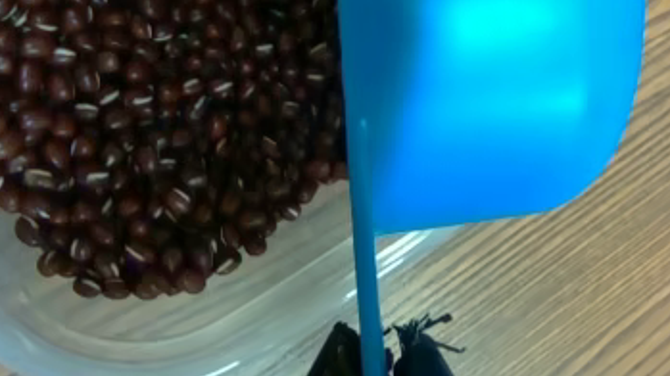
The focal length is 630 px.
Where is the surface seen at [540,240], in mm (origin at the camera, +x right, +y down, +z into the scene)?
(87, 22, 257)

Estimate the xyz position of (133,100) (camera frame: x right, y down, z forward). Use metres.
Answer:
(-0.049, -0.022, 0.155)

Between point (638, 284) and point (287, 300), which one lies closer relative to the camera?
point (287, 300)

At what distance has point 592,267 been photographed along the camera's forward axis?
0.270 m

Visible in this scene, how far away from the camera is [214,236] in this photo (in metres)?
0.166

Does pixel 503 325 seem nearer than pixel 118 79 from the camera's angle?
No

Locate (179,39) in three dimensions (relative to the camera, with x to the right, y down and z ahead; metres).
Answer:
(-0.039, -0.038, 0.160)

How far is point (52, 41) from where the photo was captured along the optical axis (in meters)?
0.143

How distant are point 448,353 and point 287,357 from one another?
68 millimetres

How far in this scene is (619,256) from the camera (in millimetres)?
273

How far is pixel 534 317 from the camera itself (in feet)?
0.884

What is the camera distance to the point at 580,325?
0.916 feet

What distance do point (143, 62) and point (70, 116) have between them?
0.021 metres

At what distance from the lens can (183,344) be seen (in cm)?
22.6

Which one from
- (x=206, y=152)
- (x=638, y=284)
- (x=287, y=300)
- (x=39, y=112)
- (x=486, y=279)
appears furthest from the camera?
(x=638, y=284)

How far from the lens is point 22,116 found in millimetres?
143

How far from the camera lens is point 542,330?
0.897 ft

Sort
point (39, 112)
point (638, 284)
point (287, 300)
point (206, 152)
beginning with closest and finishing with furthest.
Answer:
point (39, 112) < point (206, 152) < point (287, 300) < point (638, 284)

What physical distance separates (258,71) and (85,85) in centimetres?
4.3

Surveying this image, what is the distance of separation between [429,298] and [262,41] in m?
0.131

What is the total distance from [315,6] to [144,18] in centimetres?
4.3

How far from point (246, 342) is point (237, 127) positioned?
9.5 cm

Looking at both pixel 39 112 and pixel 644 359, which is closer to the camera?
pixel 39 112
